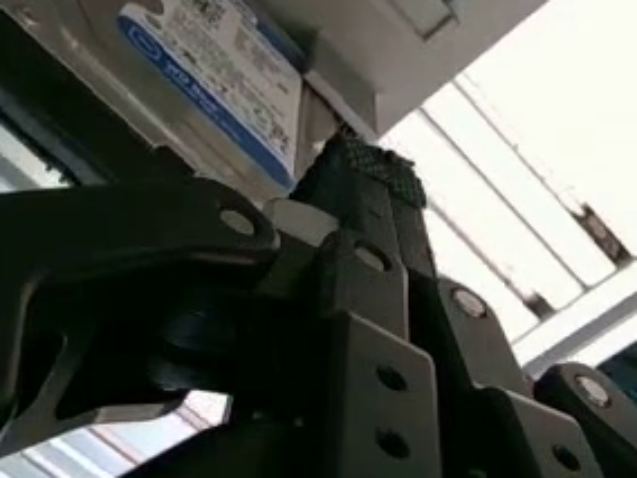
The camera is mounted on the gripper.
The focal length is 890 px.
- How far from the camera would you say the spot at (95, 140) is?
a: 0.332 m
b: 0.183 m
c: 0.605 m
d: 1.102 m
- b
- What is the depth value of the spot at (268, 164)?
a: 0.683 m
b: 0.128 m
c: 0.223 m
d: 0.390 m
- c
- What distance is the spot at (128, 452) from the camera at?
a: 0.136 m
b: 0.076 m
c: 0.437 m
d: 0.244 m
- c
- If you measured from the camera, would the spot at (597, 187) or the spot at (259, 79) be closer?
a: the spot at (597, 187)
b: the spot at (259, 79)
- b
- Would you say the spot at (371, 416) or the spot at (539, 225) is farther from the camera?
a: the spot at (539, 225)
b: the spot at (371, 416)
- a
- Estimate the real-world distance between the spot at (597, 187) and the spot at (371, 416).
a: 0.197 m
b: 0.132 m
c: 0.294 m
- c
